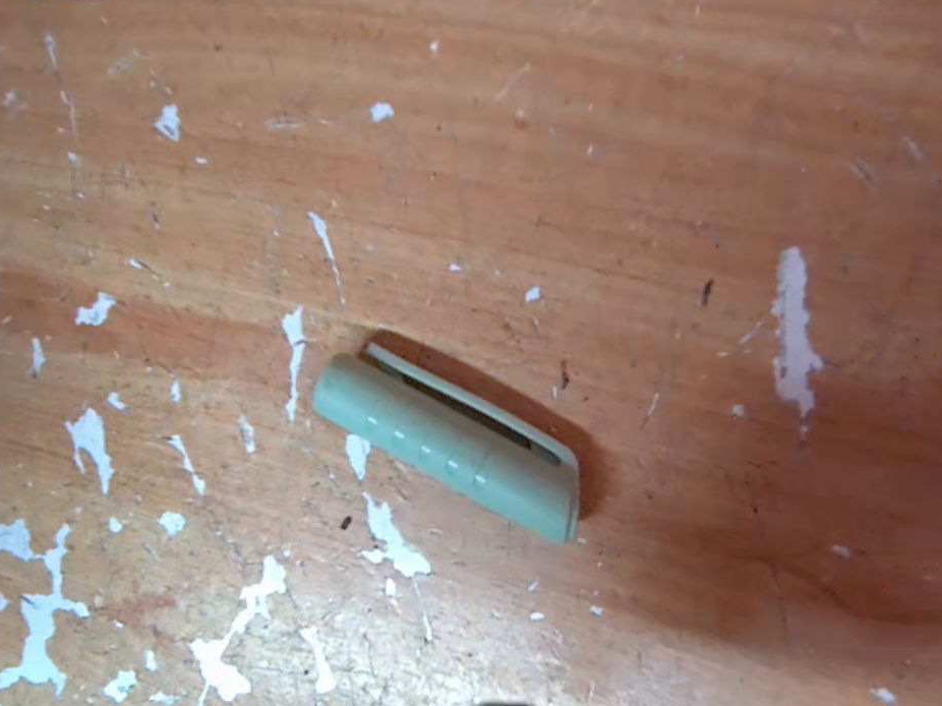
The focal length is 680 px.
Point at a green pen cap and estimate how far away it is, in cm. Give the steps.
Position in the image: (425, 420)
Opposite edges: (329, 366), (579, 505)
Apparent size = sqrt((579 - 329)^2 + (505 - 366)^2) = 286 px
Actual size: about 5.6 cm
Distance = focal length * actual size / apparent size = 680 * 5.6 / 286 = 13.3 cm
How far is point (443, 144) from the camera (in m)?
0.138
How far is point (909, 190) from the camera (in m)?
0.119
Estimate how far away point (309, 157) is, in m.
0.145
